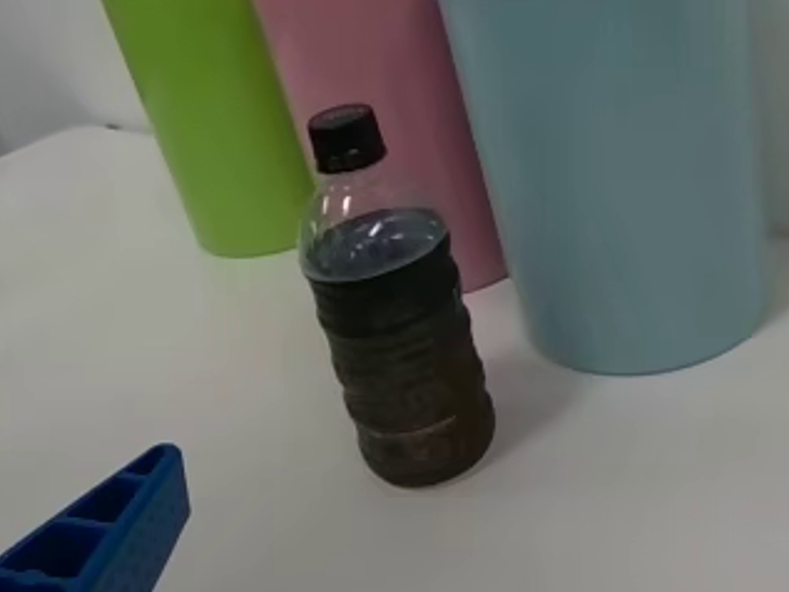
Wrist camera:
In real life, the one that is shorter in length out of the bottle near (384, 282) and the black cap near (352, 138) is the black cap.
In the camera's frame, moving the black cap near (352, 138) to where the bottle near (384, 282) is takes 1.3 cm right, 6.2 cm down and 0.6 cm forward.
